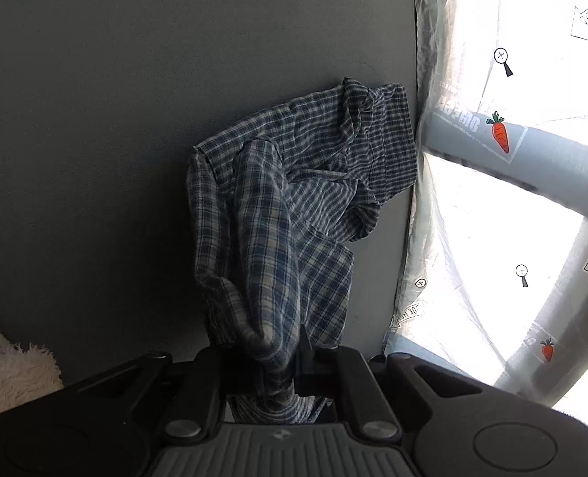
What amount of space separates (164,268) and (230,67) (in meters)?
0.202

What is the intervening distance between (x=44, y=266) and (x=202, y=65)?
0.709 feet

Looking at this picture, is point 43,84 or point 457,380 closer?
point 457,380

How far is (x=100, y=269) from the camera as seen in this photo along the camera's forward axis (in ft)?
0.819

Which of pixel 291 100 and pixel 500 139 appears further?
pixel 500 139

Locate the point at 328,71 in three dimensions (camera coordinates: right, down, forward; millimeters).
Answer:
(44, -205, 370)

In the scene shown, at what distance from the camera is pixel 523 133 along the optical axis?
452 millimetres

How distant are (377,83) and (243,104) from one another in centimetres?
25.1

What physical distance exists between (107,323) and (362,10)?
485 millimetres

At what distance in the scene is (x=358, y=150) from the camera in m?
0.402

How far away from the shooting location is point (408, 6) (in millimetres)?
436

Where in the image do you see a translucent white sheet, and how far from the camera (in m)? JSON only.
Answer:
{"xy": [504, 219], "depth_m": 0.546}

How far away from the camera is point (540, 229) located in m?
0.490

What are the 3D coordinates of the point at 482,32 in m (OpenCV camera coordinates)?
(0.328, -0.357, 0.420)

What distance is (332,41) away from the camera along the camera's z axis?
35.4 centimetres

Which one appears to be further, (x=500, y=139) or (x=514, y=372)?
(x=514, y=372)

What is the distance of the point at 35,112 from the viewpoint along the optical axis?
168mm

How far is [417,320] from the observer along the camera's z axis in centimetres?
88.0
